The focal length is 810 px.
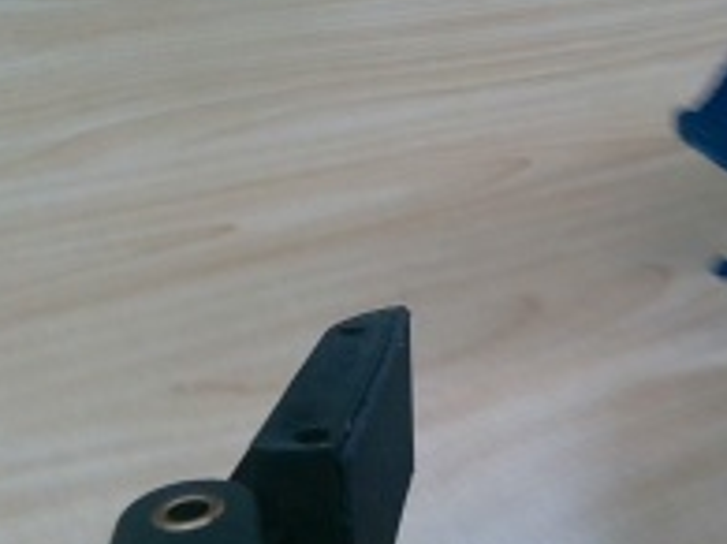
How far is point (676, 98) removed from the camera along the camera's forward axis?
11.75 inches

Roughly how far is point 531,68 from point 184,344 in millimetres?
176

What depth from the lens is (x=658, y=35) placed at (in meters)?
0.333

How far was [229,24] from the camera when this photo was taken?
34.8cm

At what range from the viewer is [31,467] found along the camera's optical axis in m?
0.199

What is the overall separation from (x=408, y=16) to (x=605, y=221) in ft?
0.482

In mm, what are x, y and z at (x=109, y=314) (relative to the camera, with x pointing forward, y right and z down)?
(234, -67, 12)

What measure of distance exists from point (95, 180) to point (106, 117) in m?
0.036

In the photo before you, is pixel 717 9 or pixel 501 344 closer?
pixel 501 344

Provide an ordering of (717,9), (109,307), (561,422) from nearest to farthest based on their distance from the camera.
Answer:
(561,422)
(109,307)
(717,9)

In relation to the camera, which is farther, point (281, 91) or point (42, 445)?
point (281, 91)

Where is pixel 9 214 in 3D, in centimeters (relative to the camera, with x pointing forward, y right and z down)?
(26.7, -10.4, -1.7)

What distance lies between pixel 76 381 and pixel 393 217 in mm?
100

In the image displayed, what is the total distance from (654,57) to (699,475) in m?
0.198

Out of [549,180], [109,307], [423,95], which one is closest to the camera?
[109,307]

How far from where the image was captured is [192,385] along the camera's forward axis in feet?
0.699

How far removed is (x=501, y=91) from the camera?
12.03 inches

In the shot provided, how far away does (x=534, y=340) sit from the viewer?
21.5cm

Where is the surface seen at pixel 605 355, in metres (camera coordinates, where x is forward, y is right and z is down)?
(0.210, 0.065, 0.022)

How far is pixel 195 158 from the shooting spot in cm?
28.4

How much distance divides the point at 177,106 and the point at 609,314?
0.567ft

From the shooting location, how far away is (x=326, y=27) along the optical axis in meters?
0.345

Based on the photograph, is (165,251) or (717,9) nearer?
(165,251)
